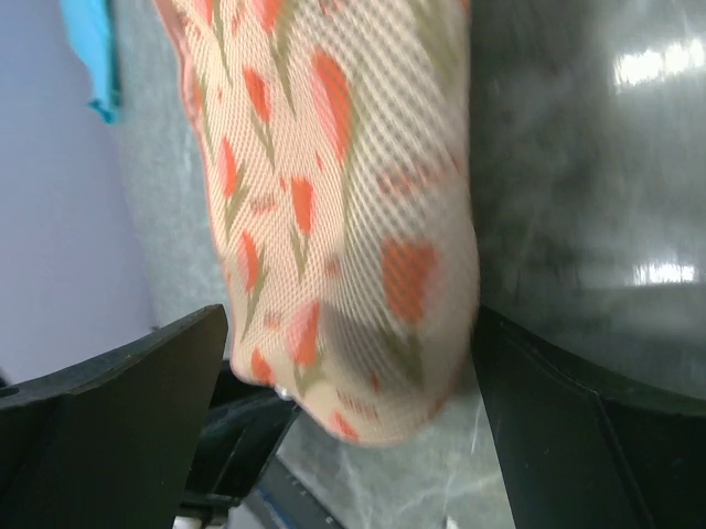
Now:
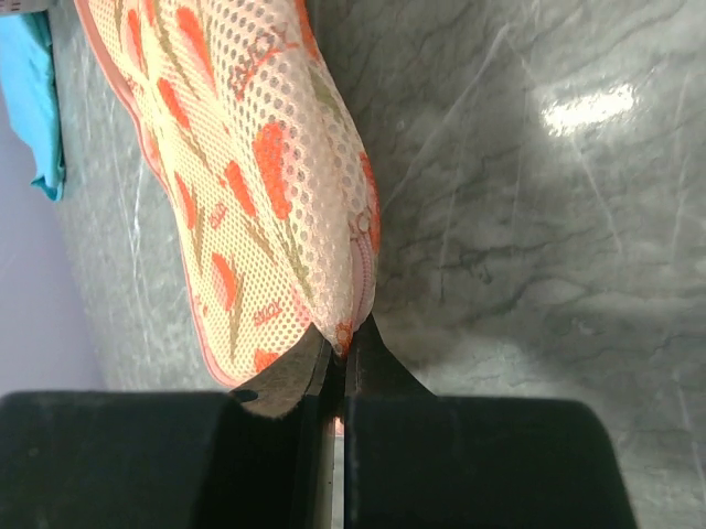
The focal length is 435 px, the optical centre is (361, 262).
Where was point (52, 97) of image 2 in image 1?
[107, 14]
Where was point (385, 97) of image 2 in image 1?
[479, 52]
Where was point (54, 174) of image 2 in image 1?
[109, 97]
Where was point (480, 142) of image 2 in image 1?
[598, 124]
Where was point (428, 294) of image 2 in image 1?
[499, 290]
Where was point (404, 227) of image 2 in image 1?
[481, 211]
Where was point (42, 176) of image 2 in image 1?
[98, 99]
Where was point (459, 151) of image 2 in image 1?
[567, 132]
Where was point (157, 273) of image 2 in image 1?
[205, 212]
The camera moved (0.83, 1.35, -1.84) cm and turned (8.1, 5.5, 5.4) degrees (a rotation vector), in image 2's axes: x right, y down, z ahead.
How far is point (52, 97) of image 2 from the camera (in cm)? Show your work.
Same point in image 1: (107, 14)
Lens distortion: small
With the camera's turn undone = (107, 14) rotated by (-8.1, -5.5, -5.4) degrees = (47, 103)
Disparity in y = 103 - 97 = 6 px, too small to triangulate
Depth by eye: about 49.3 cm
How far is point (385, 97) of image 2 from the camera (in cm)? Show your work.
Same point in image 1: (479, 52)
Lens distortion: small
With the camera's turn undone = (479, 52) rotated by (-8.1, -5.5, -5.4) degrees = (414, 119)
Disparity in x = 414 - 385 = 29 px
Pixels from centre = 414 - 361 = 53 px
Depth = (focal length * move right - pixels from centre * move ahead) / disparity = (435 * 0.83 - 53 * (-1.84)) / 29 = (361.05 - (-97.52)) / 29 = 458.57 / 29 = 15.8 cm
